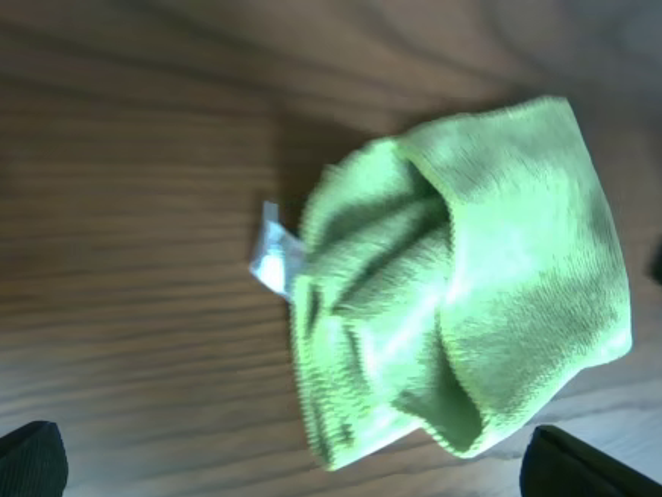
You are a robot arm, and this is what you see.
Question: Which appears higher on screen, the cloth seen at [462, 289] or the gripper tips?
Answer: The cloth seen at [462, 289]

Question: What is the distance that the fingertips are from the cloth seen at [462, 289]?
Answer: Around 0.126 metres

